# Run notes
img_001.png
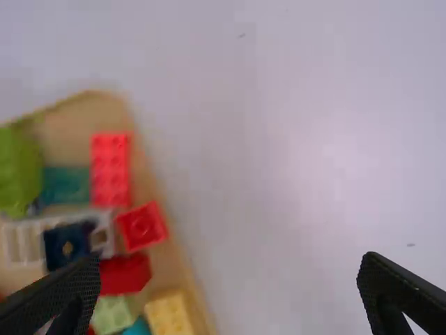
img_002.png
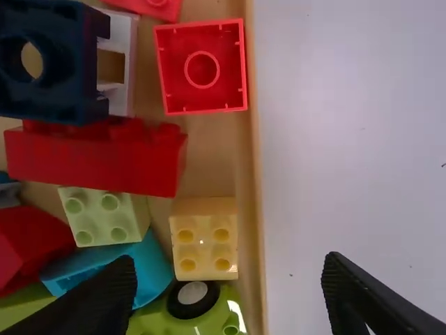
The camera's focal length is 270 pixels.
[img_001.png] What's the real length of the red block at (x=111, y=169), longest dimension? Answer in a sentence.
The actual length of the red block at (x=111, y=169) is close to 6 centimetres.
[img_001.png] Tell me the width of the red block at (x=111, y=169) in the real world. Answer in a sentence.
To grasp the red block at (x=111, y=169), the gripper must open about 3 centimetres.
